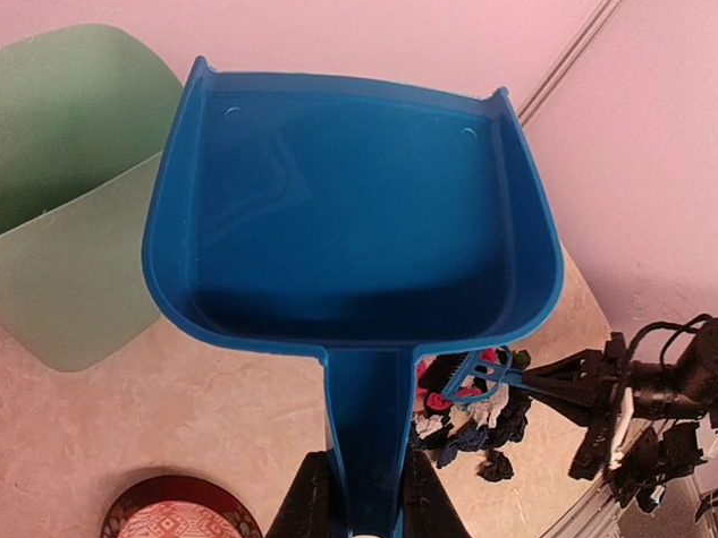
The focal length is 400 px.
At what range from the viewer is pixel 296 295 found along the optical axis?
0.118 m

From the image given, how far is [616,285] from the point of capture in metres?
0.759

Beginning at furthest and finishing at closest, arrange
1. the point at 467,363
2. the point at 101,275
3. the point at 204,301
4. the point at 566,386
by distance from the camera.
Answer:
the point at 467,363, the point at 566,386, the point at 101,275, the point at 204,301

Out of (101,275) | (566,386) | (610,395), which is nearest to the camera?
(101,275)

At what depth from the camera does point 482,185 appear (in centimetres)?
13.7

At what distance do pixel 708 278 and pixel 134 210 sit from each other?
2.920ft

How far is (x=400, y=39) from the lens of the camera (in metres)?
0.564

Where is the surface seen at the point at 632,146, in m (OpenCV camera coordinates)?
(0.562, -0.252, 0.666)

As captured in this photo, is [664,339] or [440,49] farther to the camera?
[664,339]

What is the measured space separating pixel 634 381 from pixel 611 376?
1.10 inches

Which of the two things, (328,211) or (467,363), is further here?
(467,363)

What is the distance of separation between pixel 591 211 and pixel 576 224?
52mm

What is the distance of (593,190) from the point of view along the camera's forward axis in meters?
0.771

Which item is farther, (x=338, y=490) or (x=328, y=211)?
(x=328, y=211)

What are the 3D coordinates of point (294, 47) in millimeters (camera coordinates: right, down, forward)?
(-92, -316, 506)

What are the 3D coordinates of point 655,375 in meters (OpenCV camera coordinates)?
(0.284, 0.102, 0.302)

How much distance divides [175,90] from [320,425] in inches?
14.05

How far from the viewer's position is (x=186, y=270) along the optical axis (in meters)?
0.112

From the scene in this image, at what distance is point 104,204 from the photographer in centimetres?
19.4

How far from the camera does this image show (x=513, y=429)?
475 mm

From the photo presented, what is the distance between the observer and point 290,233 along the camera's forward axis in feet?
0.404

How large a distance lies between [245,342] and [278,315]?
0.030 meters

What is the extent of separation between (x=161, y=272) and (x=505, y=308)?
103 mm
